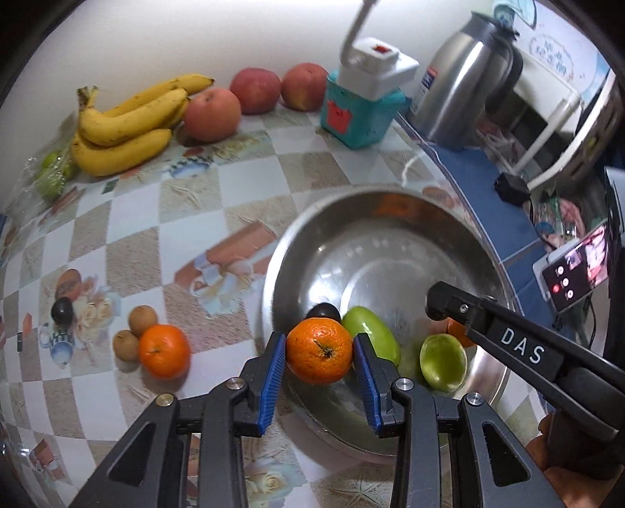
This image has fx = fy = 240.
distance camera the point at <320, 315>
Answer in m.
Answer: That's 0.166 m.
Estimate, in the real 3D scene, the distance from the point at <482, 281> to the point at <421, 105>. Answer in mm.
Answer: Straight line: 302 mm.
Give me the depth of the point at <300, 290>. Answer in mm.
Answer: Somewhere near 182 mm.
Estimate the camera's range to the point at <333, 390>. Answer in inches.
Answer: Close to 6.4 in.
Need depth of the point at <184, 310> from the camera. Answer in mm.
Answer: Estimated at 168 mm.
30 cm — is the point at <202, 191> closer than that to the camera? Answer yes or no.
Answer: yes
